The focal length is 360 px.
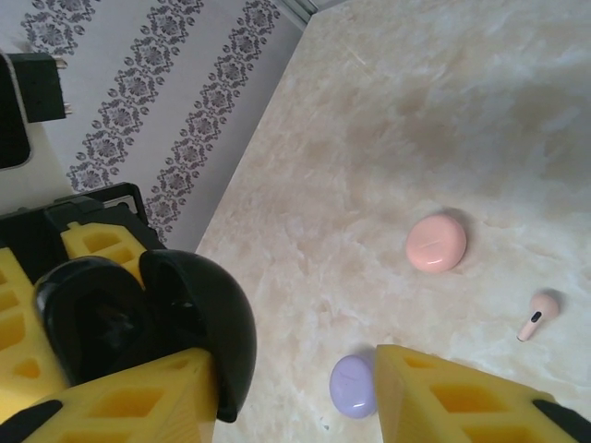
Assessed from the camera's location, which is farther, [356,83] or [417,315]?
[356,83]

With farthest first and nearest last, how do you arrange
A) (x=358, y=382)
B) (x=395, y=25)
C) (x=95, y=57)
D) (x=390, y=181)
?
(x=95, y=57)
(x=395, y=25)
(x=390, y=181)
(x=358, y=382)

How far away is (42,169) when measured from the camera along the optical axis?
145 mm

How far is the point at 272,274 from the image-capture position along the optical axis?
1.536 feet

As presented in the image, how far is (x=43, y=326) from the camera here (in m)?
0.078

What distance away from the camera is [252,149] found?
2.169 feet

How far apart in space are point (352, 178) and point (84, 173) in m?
0.470

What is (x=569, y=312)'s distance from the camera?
0.222m

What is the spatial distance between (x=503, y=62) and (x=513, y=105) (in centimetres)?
5.3

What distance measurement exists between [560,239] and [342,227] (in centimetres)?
20.7

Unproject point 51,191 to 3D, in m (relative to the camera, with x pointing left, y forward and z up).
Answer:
(0.104, 0.153, 0.014)

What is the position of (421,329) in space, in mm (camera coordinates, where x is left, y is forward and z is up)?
(-101, 290, -83)

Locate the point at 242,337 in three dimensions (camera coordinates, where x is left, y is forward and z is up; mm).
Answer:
(12, 81, -25)

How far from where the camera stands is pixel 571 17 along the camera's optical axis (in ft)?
0.964

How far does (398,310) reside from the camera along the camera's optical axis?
31.2 cm

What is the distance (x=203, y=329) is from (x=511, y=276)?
245 mm

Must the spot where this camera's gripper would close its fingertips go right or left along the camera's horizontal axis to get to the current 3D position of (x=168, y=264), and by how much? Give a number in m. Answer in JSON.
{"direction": "left", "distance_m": 0.031}

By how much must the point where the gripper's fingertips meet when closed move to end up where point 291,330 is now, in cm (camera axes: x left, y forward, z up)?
(0.5, 31.0, -8.2)

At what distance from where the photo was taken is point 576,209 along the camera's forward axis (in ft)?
0.786

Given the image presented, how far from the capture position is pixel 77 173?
0.610m

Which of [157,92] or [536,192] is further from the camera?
[157,92]

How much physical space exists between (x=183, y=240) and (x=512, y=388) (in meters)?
0.720

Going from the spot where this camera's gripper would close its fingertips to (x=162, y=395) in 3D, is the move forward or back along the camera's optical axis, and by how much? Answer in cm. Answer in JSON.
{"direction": "back", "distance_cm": 2.6}

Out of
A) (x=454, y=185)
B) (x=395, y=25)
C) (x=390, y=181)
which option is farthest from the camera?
(x=395, y=25)

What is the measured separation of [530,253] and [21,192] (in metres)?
0.295

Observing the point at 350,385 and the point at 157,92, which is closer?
the point at 350,385

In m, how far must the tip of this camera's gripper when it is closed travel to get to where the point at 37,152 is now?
0.128
